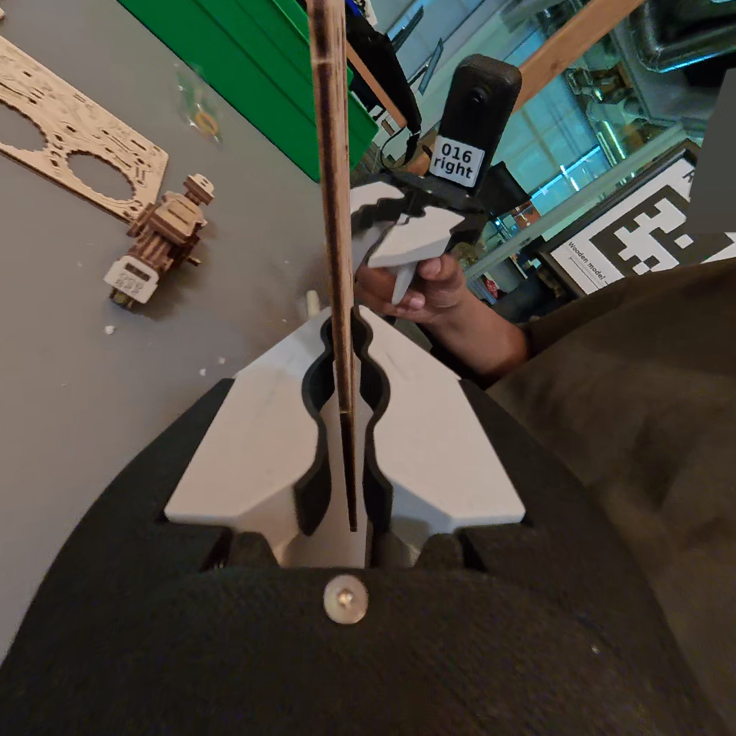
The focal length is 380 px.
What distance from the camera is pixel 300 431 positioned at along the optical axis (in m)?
0.081

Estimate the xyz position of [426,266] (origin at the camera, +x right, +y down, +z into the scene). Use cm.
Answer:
(3.8, -6.8, 24.8)

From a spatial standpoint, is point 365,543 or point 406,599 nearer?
point 406,599

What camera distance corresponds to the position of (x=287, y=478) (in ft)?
0.233

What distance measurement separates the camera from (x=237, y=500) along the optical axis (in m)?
0.067

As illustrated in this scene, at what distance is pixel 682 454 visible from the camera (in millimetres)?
231

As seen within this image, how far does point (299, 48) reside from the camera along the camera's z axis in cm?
34.7

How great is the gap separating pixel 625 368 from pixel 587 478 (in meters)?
0.093

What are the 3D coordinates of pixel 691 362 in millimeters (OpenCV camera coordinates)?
(216, -5, 262)

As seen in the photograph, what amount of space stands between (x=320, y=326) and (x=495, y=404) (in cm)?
5.5

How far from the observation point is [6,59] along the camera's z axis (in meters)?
0.177

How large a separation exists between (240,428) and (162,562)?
2.8 cm

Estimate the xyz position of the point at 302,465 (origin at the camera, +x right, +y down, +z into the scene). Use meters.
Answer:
(-0.013, 0.018, 0.074)

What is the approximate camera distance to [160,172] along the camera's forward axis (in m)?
0.230

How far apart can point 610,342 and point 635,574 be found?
11.87 inches

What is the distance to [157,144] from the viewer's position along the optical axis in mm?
247

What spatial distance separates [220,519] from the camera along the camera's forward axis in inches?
2.54

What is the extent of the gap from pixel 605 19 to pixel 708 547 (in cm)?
299.9

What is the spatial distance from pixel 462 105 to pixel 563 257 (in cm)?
61.6
